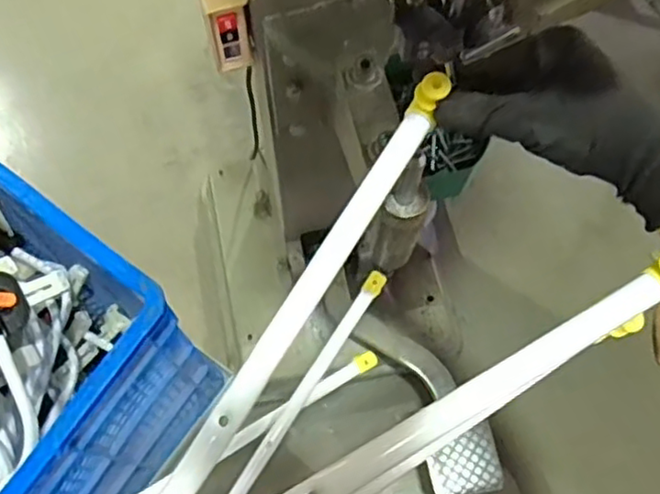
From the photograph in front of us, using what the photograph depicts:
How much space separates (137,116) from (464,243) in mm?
872

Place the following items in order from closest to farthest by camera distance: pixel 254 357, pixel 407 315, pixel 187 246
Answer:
1. pixel 254 357
2. pixel 407 315
3. pixel 187 246

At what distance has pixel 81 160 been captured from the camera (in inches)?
61.87

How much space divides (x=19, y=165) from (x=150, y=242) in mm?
376

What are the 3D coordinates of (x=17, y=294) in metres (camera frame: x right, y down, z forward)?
(-0.386, 0.059, 0.794)

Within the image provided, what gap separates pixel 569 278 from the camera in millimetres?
1470

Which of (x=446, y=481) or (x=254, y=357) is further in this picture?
(x=446, y=481)

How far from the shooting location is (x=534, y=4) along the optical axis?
30.0 centimetres

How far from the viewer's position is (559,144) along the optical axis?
1.185 feet

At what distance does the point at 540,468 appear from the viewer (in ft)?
4.42

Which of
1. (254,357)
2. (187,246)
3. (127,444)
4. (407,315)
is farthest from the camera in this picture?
(187,246)

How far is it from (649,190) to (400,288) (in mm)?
991

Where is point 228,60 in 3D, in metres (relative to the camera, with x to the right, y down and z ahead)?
(-0.119, -0.218, 0.756)

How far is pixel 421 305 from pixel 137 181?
73.2 centimetres

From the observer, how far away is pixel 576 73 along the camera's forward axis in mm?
355

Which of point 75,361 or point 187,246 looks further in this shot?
point 187,246

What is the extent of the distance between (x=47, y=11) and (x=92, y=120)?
0.43 meters

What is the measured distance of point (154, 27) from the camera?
5.916 ft

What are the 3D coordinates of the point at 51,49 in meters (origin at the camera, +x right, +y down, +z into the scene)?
(-0.765, -0.543, 1.757)

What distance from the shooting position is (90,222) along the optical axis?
148.4 centimetres

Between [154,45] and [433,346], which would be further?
[154,45]

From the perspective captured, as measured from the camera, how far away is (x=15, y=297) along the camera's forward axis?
0.79 meters

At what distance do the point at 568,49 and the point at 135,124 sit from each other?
1447 mm
